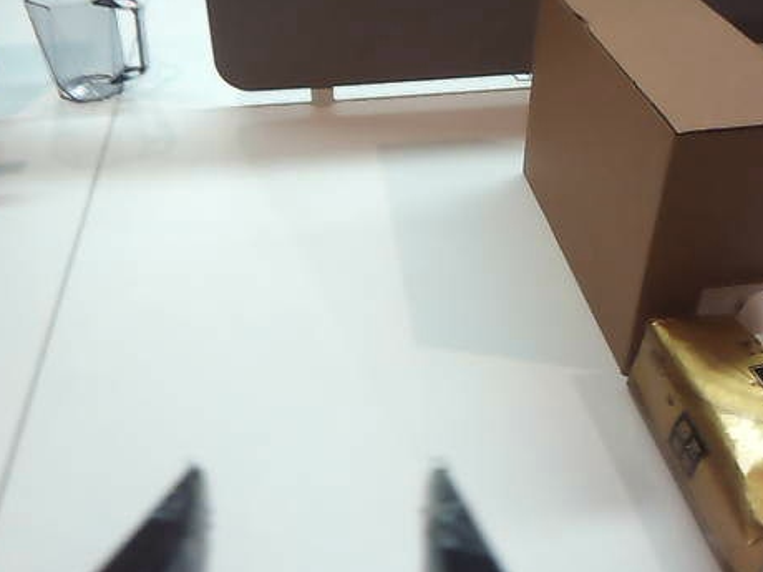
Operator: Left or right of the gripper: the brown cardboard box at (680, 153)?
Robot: right
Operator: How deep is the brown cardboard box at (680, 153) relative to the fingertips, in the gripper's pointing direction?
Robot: ~0.274 meters
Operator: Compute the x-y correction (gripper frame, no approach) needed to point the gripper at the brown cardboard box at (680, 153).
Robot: 0.150 meters to the right, 0.083 meters down
